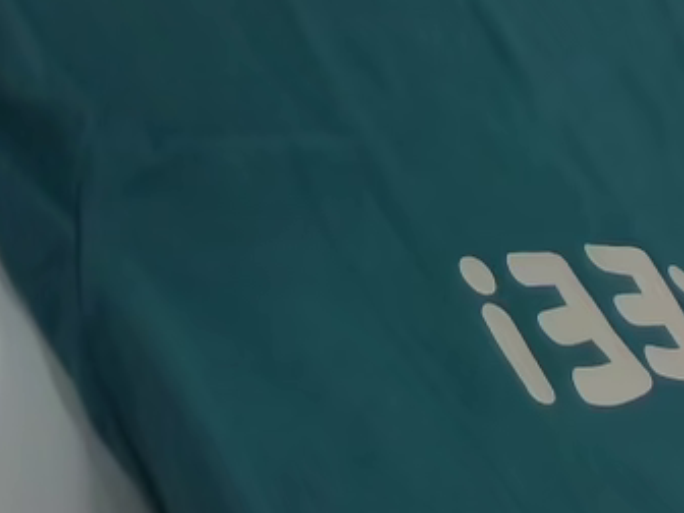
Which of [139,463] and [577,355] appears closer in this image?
[139,463]

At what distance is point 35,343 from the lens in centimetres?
26.5

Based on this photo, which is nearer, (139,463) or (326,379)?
(139,463)

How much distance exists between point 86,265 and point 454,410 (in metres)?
0.102

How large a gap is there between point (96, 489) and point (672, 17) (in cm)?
41.6

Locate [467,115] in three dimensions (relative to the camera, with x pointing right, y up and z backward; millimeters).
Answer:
(42, 48, -420)

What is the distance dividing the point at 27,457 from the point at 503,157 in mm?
217

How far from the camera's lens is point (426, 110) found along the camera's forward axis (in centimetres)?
40.7

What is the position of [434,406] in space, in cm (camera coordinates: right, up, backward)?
(2.4, -3.8, -31.4)

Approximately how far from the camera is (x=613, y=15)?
21.37 inches

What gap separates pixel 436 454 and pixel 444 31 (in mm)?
197

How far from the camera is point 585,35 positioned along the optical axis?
51.3cm

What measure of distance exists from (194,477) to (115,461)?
2.0cm

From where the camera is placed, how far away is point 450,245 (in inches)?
14.36

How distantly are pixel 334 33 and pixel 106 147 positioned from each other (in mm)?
121

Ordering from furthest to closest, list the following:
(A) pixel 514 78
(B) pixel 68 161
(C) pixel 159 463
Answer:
(A) pixel 514 78
(B) pixel 68 161
(C) pixel 159 463

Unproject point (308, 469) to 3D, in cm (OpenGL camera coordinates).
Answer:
(-0.7, -4.8, -27.5)

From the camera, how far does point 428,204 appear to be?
1.222 ft

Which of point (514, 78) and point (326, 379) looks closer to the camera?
point (326, 379)

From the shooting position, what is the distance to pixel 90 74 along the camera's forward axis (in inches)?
12.87

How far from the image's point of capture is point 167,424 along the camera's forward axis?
25.3cm

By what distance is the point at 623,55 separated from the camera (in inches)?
20.44

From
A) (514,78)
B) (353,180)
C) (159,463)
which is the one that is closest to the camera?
(159,463)
